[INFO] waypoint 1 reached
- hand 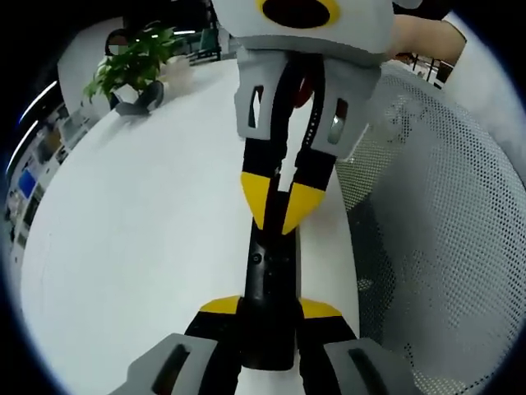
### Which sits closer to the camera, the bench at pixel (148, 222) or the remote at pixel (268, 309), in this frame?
remote

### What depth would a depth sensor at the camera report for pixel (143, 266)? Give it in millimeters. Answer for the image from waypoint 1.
133

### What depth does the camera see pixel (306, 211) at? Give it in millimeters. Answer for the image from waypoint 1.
117

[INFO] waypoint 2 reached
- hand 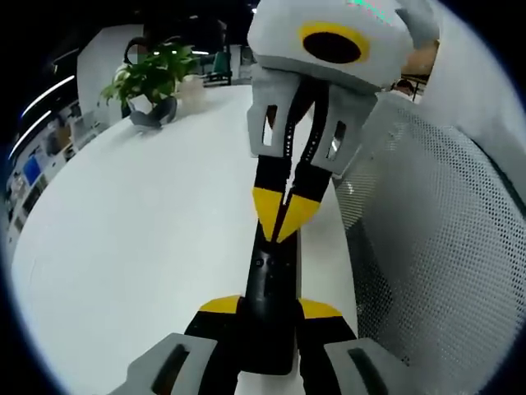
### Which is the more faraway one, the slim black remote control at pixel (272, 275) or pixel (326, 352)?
slim black remote control at pixel (272, 275)

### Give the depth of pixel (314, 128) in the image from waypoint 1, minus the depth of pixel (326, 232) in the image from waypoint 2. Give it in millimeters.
-81

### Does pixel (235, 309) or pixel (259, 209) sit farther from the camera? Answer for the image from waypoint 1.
pixel (259, 209)

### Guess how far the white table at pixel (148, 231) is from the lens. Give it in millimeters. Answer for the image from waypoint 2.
162

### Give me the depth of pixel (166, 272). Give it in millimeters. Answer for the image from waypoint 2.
133

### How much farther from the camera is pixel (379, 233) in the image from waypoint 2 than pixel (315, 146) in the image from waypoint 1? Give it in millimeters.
102

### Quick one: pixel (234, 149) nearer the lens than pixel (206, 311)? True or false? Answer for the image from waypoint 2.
false

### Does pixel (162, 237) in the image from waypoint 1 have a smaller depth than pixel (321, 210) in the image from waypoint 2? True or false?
true

